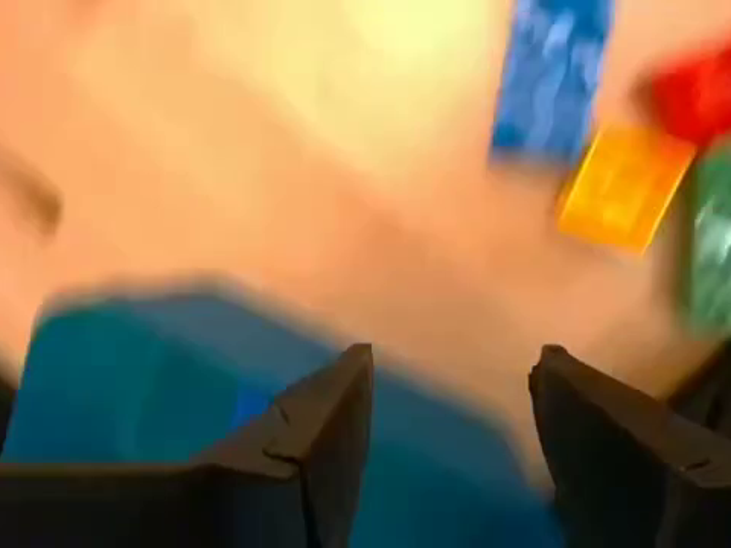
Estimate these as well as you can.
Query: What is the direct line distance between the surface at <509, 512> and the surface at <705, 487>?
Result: 11.8 cm
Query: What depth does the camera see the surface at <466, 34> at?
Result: 18.2 cm
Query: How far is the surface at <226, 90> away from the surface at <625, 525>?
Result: 20.2 cm
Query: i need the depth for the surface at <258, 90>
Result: 20.4 cm
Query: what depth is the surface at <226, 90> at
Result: 20.7 cm
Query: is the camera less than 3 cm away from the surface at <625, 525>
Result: no
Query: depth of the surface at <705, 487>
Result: 5.0 cm
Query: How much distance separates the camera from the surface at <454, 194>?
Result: 19.6 cm
